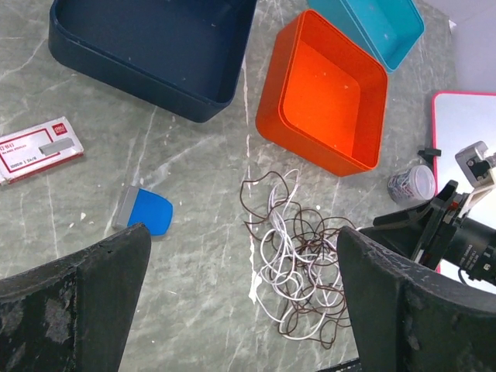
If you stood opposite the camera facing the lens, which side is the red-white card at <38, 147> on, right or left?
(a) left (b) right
b
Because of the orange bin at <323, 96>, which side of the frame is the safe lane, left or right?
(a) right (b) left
b
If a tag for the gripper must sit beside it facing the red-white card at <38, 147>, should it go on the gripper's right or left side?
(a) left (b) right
a
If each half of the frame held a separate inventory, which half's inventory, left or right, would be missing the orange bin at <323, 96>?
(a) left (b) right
a
